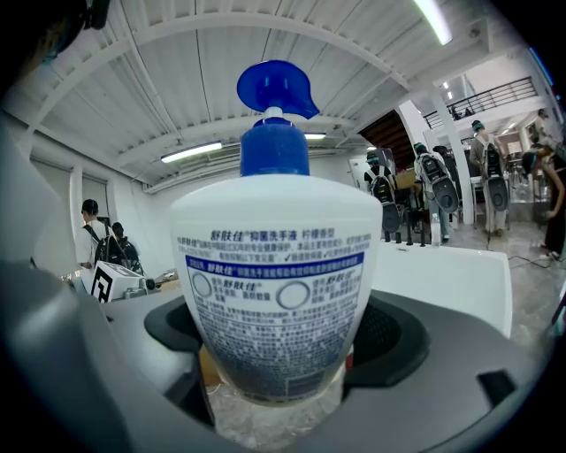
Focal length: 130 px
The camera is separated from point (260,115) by 2.14 meters.
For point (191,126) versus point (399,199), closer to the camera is point (191,126).
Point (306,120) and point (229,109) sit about 1.58 meters from each other.
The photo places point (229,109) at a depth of 1.76 meters.
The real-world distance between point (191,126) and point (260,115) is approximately 1.28 meters.
